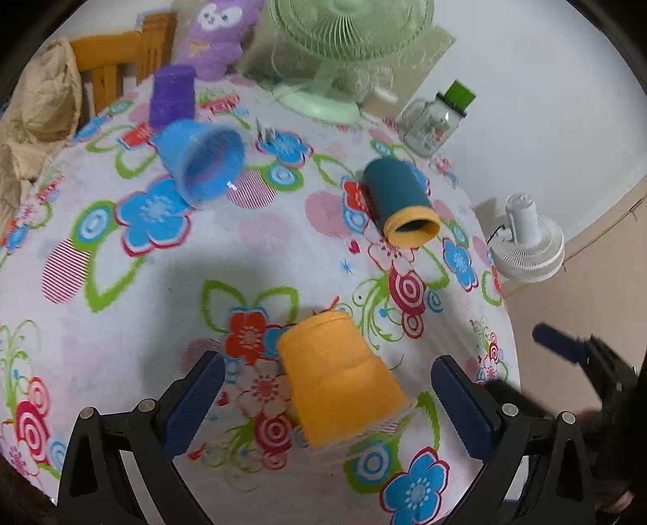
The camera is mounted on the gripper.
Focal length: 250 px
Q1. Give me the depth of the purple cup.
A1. 18.2 cm

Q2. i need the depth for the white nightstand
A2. white nightstand not found

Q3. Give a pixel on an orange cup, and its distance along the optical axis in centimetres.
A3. x=338, y=378, 12.5 cm

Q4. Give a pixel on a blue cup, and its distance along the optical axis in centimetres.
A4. x=200, y=161, 21.1 cm

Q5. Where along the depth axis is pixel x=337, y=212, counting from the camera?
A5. 26.1 cm

